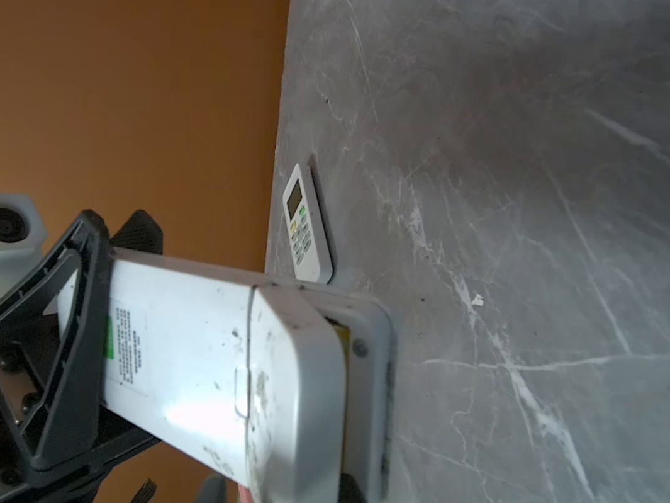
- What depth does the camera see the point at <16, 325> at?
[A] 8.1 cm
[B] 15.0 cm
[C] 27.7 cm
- [B] 15.0 cm
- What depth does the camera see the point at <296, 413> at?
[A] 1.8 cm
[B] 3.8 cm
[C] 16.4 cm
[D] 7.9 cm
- [D] 7.9 cm
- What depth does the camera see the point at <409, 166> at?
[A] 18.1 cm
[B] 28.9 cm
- [B] 28.9 cm
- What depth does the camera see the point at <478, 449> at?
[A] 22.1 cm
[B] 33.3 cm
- [A] 22.1 cm
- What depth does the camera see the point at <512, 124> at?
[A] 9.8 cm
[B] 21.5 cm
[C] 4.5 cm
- [B] 21.5 cm
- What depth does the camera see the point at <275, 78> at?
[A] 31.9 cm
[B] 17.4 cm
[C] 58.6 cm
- [C] 58.6 cm
